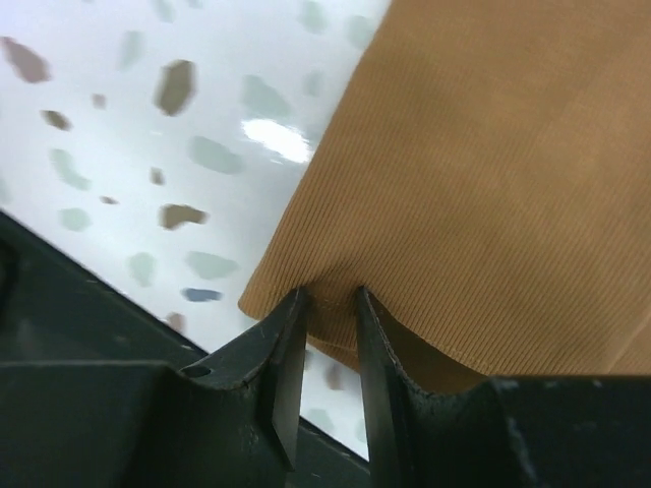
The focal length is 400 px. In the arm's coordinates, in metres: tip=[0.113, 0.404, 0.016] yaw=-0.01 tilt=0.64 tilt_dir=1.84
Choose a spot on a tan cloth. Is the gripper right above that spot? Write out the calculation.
Tan cloth: pixel (475, 187)
Where the gripper would land: (330, 297)
Error right in the picture: about 0.049 m
Error up in the picture: about 0.041 m
Picture right, in the arm's axes = (cos(yaw), sin(yaw)) = (cos(-0.01), sin(-0.01)) = (1.000, -0.010)
Picture up, in the arm's axes = (-sin(yaw), cos(yaw)) = (0.010, 1.000)
Move = error right * picture right + error up * picture up = 0.049 * (1.000, -0.010) + 0.041 * (0.010, 1.000) = (0.049, 0.041) m
Target = tip + move = (0.113, 0.404) + (0.049, 0.041) = (0.162, 0.445) m
Distance to move = sqrt(0.049^2 + 0.041^2) = 0.064 m
Lined up (within 0.02 m)? 0.064 >= 0.02, so no
